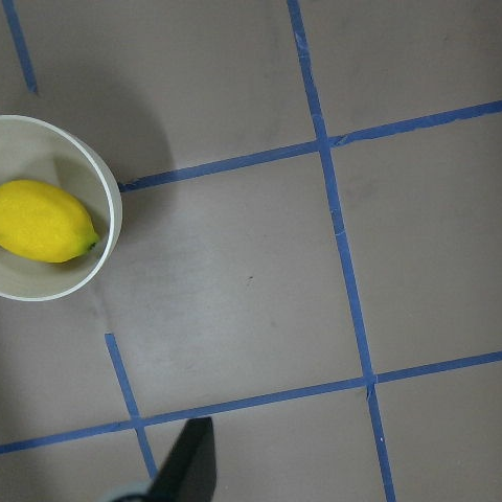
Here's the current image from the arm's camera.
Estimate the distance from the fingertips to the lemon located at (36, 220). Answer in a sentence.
The gap is 35.6 cm.

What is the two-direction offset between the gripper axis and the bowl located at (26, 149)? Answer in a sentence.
The offset is 28.0 cm to the left and 11.8 cm up.

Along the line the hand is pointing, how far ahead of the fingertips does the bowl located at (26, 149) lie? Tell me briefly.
Looks like 29.1 cm.

